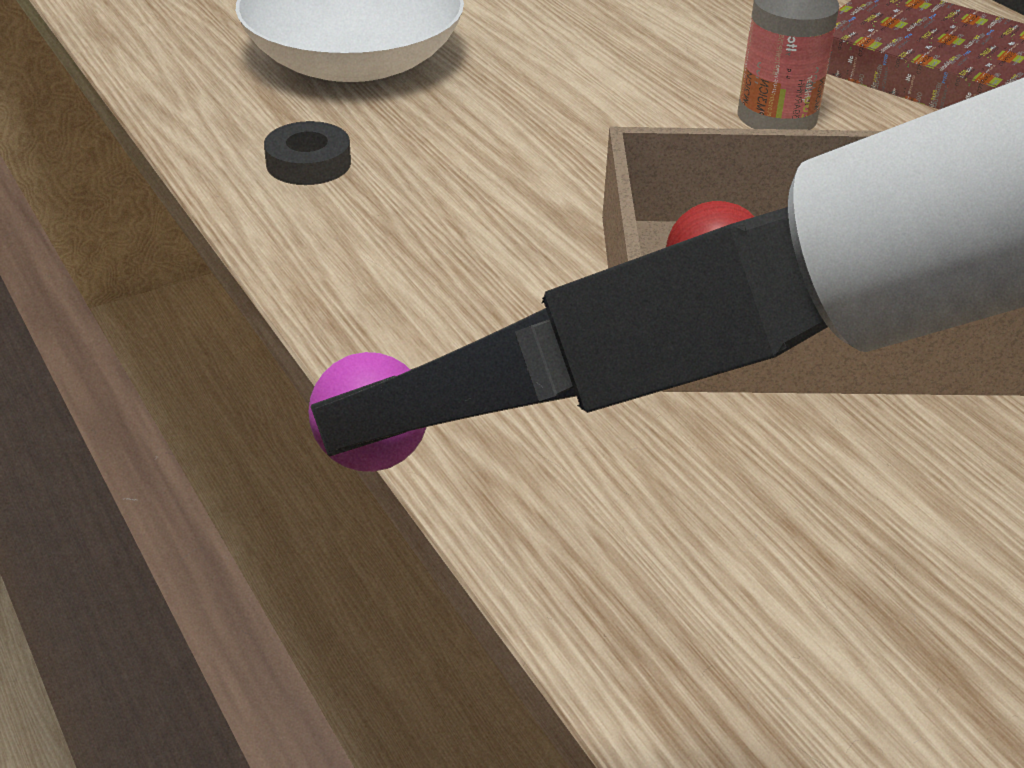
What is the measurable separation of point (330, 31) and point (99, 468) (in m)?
0.895

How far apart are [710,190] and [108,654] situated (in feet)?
1.859

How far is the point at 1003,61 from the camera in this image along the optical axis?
1106 mm

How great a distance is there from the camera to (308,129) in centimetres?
102.0

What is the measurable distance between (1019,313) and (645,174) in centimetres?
28.0

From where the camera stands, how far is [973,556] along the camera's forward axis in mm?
711

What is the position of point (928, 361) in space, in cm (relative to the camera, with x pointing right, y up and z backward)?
(25.4, 1.4, -79.9)

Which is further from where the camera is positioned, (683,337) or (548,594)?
(548,594)

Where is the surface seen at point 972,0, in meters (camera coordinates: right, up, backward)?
(0.454, 0.378, -1.290)

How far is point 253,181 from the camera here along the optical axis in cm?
99.5

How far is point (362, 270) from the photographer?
907mm

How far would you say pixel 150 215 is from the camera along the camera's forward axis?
1991 mm

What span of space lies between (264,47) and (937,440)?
631 millimetres

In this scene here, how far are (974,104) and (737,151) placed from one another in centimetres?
62.1

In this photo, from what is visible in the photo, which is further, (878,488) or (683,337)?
(878,488)

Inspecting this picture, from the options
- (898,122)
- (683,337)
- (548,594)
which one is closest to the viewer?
(683,337)

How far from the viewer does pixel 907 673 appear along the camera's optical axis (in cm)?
64.8

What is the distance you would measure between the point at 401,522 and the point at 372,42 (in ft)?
1.910

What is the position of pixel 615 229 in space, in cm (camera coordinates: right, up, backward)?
(6.9, 10.2, -86.8)

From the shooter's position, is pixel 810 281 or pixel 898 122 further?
pixel 898 122

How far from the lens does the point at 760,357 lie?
0.308m

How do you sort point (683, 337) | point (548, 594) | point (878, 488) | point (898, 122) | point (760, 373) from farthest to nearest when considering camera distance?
point (898, 122), point (760, 373), point (878, 488), point (548, 594), point (683, 337)

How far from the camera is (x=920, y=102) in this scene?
3.666ft
